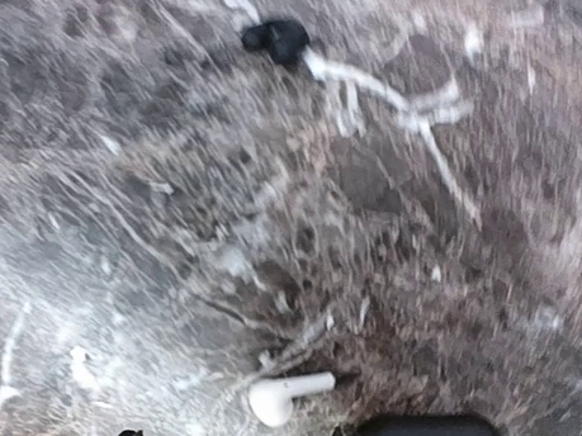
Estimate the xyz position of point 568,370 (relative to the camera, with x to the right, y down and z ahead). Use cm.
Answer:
(12.3, 6.4, 15.6)

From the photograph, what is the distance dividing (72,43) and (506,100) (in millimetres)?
192

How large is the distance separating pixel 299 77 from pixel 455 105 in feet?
0.211

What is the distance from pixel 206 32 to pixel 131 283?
0.354 ft

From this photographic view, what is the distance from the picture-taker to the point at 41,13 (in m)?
0.172

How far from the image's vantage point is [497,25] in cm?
16.9

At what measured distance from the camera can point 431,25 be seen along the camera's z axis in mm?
169

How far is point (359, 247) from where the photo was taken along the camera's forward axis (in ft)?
0.529

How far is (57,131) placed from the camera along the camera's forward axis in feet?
0.545

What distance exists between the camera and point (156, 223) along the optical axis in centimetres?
16.2

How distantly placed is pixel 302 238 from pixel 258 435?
7.9 centimetres

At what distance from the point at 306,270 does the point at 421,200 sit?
0.170ft

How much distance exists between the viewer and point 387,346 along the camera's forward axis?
15.8 cm

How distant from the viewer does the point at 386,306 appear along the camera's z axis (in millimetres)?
159

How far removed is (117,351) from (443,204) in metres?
0.141

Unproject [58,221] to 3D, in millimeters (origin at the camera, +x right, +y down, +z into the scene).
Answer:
(-96, 1, 163)

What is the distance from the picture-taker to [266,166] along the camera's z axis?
0.164m

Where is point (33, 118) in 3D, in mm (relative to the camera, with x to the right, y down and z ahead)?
(-114, -46, 167)
